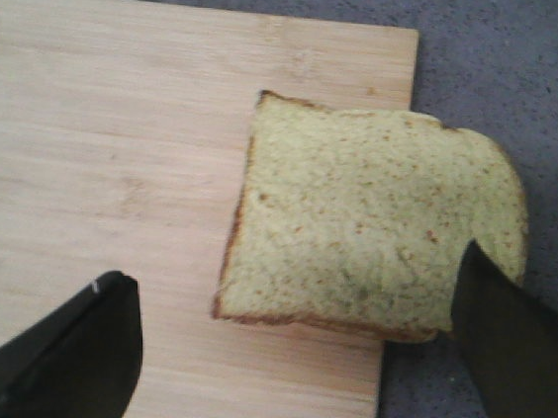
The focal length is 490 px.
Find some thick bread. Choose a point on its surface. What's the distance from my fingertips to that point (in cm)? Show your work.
Where the fingertips would meet: at (297, 302), depth ≈ 11.7 cm
Thick bread: at (361, 209), depth ≈ 24.6 cm
Ahead = object depth - fingertip depth = 24.6 - 11.7 = 12.9 cm
Right of the fingertips ≈ 3.6 cm
Down from the fingertips ≈ -1.1 cm
Straight-line distance = √(ahead² + right² + down²) = √(12.9² + 3.6² + (-1.1)²) = 13.4 cm
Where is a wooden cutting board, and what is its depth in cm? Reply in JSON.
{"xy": [113, 106], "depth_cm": 28.5}
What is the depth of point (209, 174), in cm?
27.1
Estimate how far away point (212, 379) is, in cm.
24.2
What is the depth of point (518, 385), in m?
0.088
